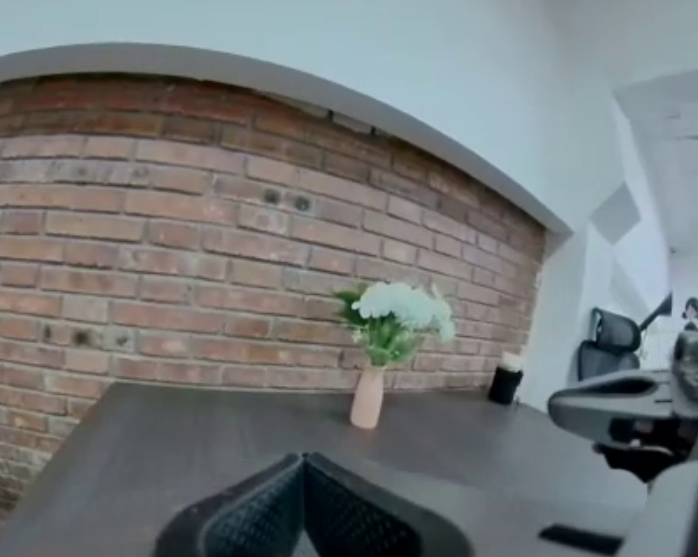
| pixel (540, 410) camera range (cm) | 81 |
| pixel (501, 211) to pixel (438, 491) dist (cm) | 92 |
| pixel (407, 246) distance from viewpoint (cm) | 74 |
| depth reading for pixel (521, 408) (cm) | 74 |
| range to pixel (438, 491) (cm) | 32 |
